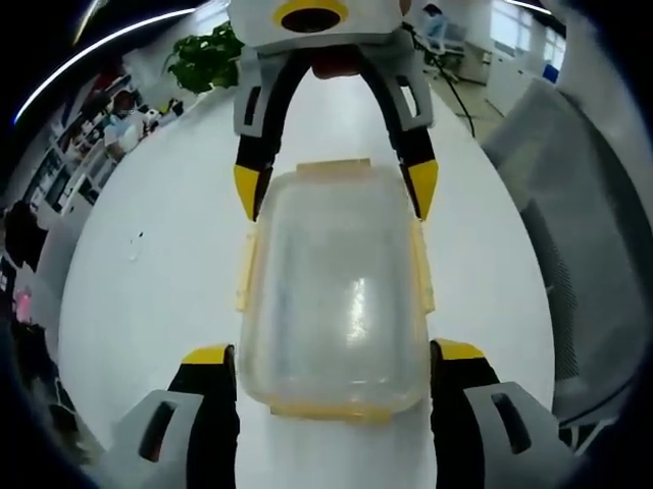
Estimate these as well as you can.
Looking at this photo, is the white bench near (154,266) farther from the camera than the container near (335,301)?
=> yes
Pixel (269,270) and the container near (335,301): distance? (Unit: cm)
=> approx 6.2 cm
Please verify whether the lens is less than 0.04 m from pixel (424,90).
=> no
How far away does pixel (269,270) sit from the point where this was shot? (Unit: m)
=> That's 0.181 m.
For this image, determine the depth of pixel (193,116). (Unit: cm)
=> Pixel (193,116) sits about 51.7 cm away.
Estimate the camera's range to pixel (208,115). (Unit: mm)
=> I'd say 478 mm.
